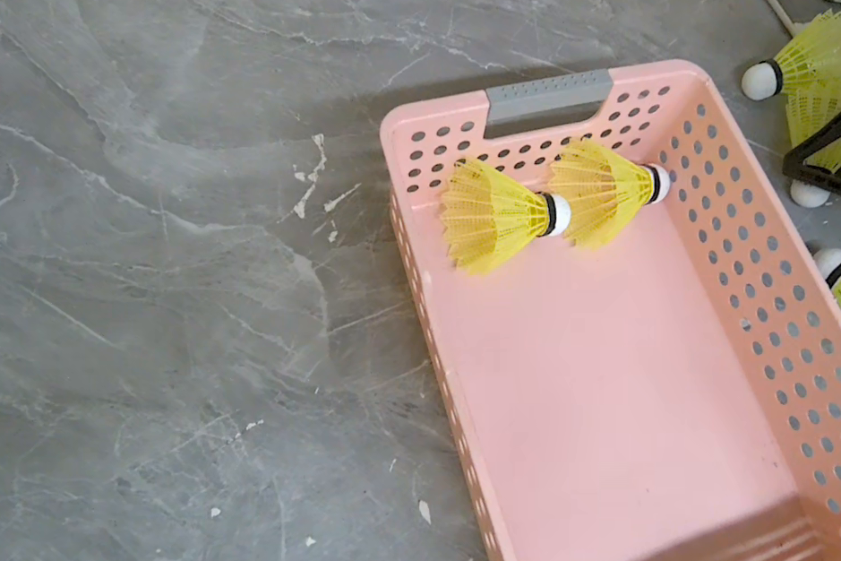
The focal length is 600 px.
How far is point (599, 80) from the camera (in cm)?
35.2
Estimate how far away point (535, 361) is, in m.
0.363
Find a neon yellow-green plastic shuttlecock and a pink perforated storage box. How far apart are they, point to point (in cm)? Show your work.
Neon yellow-green plastic shuttlecock: at (608, 186), depth ≈ 37.3 cm
Pink perforated storage box: at (673, 426), depth ≈ 36.3 cm
Difference across the image ≈ 14.2 cm
Depth difference = 37.3 - 36.3 = 1.0 cm
Total distance = sqrt(difference across the image^2 + depth difference^2) = sqrt(14.2^2 + 1.0^2) = 14.2 cm
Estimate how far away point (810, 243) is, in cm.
43.8
